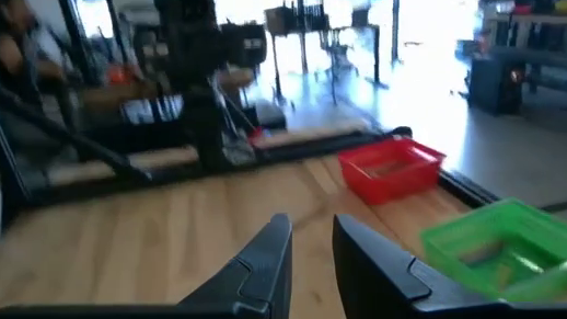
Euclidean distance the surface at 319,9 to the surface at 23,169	3.74 m
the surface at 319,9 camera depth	3.93 m
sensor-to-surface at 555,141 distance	2.70 m
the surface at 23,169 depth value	0.68 m
